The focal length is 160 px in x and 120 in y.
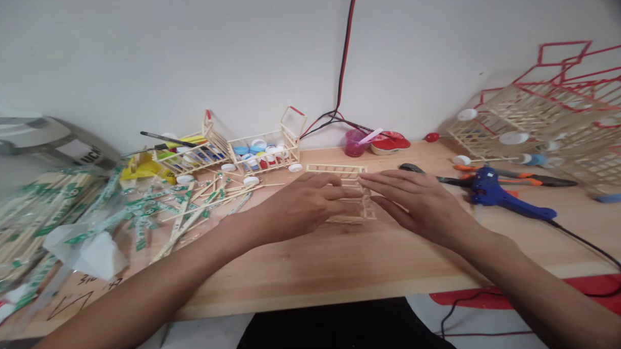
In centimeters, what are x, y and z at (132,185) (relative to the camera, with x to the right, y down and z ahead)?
(-38.0, 3.1, 31.8)

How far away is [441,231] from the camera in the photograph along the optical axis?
0.638 feet

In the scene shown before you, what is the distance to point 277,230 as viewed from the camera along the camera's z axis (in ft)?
0.533

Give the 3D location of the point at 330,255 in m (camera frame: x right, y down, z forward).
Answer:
(0.030, 0.164, 0.253)

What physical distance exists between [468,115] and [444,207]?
337 millimetres

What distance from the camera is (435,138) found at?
44.9 centimetres

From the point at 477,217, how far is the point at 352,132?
0.318 meters

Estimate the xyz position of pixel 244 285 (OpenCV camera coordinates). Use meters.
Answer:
(-0.092, 0.202, 0.218)

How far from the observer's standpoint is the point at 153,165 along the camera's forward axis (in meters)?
0.335

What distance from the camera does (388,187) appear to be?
22.4 centimetres

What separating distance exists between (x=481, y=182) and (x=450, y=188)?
4.7cm

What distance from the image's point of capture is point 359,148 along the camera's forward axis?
15.79 inches

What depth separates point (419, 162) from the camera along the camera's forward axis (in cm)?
41.6

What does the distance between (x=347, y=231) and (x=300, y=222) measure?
0.150 m

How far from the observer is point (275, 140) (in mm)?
391

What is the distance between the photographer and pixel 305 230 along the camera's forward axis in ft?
0.585

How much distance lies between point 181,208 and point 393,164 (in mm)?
484

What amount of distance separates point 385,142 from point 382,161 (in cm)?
7.7
